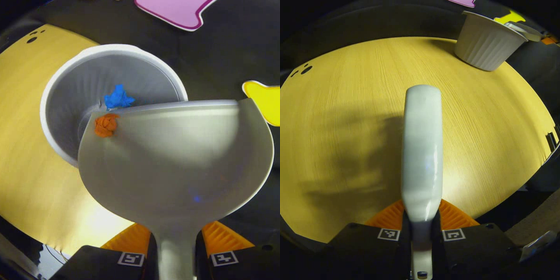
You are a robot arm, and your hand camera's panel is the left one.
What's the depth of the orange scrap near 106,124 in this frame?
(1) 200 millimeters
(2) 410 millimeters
(1)

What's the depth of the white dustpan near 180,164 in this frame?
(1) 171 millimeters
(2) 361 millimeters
(1)

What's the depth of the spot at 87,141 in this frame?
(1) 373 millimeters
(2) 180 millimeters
(2)

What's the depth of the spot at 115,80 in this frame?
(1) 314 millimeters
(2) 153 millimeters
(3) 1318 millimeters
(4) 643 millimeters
(1)

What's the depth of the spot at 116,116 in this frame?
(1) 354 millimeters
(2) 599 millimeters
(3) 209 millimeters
(3)

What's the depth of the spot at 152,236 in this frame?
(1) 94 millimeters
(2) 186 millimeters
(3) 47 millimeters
(1)

